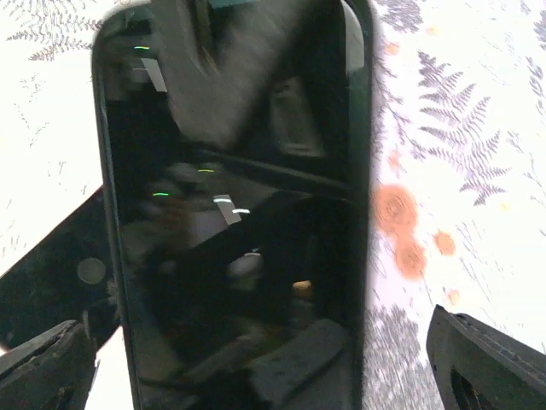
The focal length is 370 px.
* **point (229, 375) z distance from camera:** 9.5 centimetres.
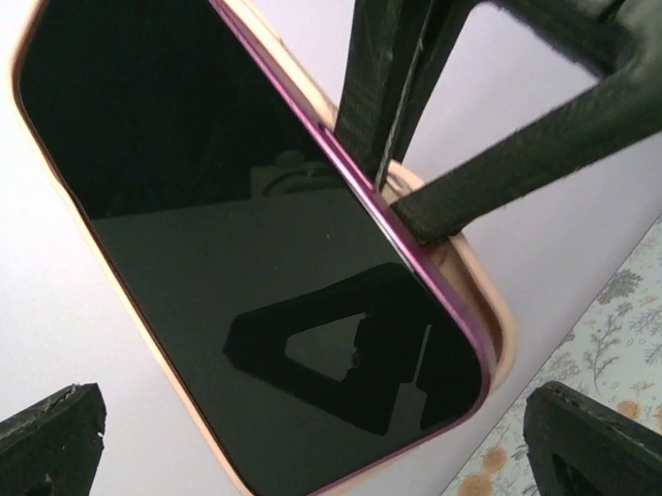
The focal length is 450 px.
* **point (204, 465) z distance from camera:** 42.3 centimetres.
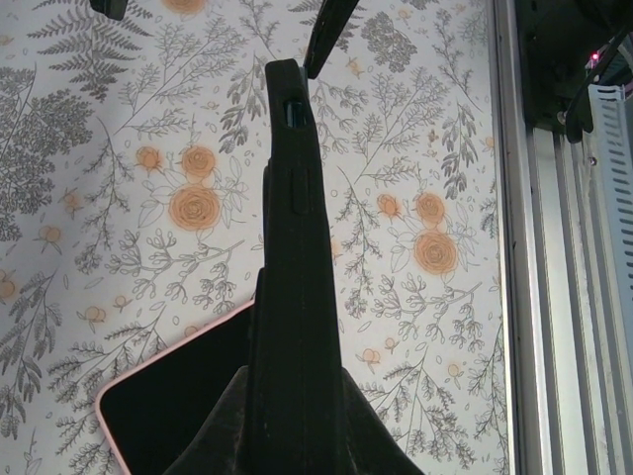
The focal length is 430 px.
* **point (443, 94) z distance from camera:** 43.2 centimetres.
